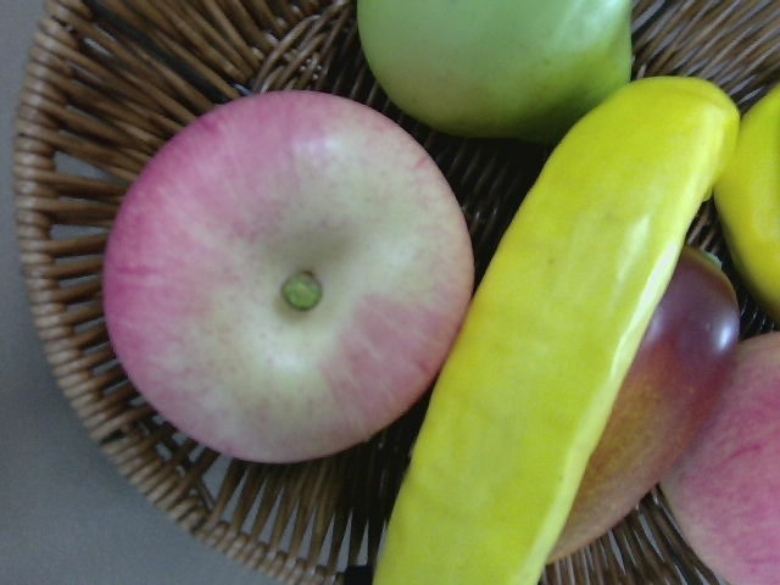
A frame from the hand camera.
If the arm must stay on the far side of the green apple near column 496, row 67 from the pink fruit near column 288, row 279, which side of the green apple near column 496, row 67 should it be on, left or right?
Right.
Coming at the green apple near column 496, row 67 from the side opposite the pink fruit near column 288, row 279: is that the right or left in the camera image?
Right.
